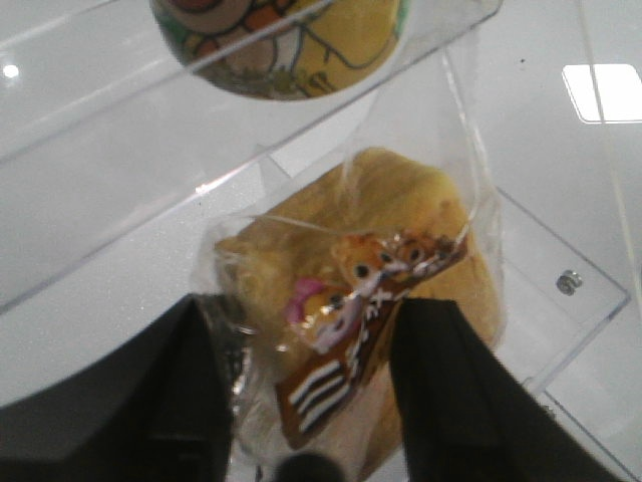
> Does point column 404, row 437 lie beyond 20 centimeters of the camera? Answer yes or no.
no
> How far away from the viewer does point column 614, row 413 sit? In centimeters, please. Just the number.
26.8
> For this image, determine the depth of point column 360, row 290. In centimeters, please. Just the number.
10.4
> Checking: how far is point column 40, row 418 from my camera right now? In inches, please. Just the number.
2.7
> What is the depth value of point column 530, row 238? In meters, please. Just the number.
0.329
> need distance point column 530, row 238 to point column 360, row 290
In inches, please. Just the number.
10.3
